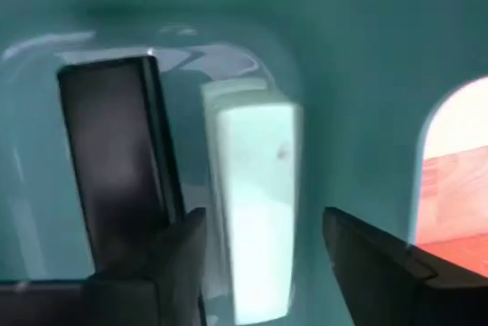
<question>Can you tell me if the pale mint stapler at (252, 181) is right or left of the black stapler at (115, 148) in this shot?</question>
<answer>right</answer>
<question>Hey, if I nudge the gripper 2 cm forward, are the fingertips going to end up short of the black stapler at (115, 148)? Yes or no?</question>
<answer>no</answer>
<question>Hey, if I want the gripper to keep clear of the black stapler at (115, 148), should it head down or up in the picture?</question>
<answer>down</answer>
